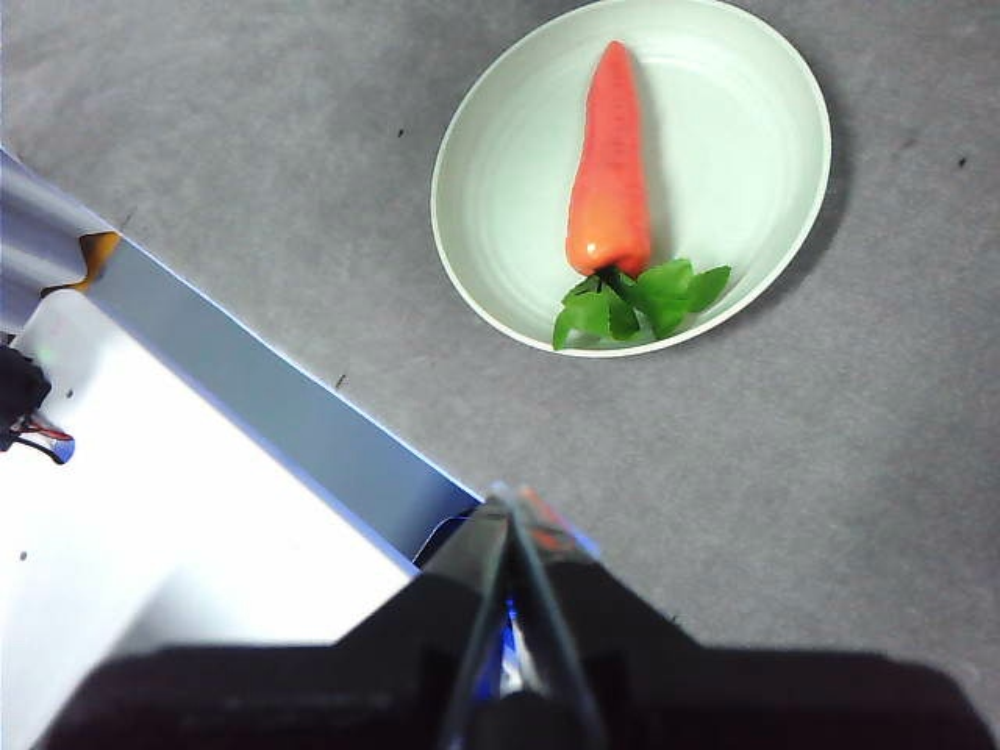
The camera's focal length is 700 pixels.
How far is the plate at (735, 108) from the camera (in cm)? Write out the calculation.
Actual size ≈ 19.8 cm
Edge pixels: (433, 178), (827, 178)
Size in the image = 827 - 433 = 394 px
Depth = focal length × actual size / size in the image = 700 × 19.8 / 394 = 35.2 cm
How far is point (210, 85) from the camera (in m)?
0.501
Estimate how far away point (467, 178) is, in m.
0.399
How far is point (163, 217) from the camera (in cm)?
48.2
